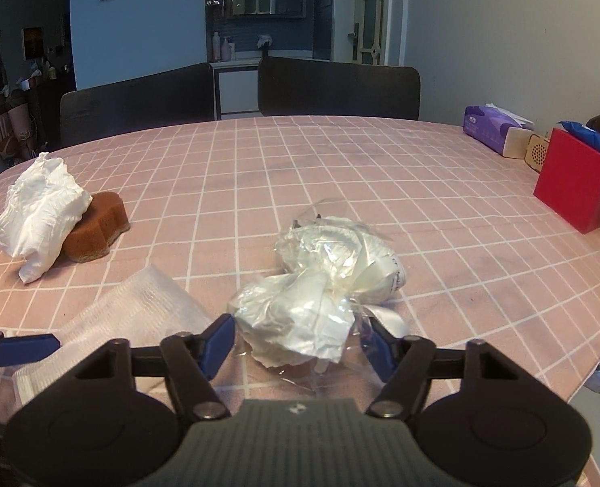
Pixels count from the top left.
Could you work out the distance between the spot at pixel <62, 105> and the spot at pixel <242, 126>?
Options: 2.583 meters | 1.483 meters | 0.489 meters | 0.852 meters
0.489 meters
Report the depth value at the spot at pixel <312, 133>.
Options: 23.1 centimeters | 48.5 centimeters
48.5 centimeters
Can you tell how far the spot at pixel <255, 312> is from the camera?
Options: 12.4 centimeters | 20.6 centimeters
12.4 centimeters
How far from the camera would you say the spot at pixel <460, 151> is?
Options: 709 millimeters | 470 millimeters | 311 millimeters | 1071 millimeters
470 millimeters
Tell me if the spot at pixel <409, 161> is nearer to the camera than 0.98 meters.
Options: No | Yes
Yes
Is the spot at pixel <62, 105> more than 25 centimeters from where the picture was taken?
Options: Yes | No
Yes
